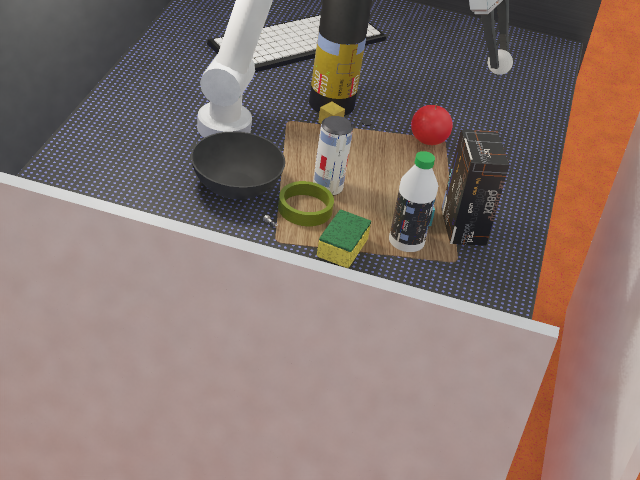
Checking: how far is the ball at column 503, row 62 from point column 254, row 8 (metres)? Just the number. 0.41
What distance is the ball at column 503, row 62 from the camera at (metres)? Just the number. 1.70
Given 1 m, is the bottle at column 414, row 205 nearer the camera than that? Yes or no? no
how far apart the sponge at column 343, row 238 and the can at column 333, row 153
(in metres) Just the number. 0.16
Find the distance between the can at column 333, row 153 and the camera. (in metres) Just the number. 1.77
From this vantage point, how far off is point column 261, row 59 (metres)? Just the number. 2.12
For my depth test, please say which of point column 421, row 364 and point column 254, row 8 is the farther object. point column 254, row 8
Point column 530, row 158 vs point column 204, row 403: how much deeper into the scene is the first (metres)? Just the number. 0.44
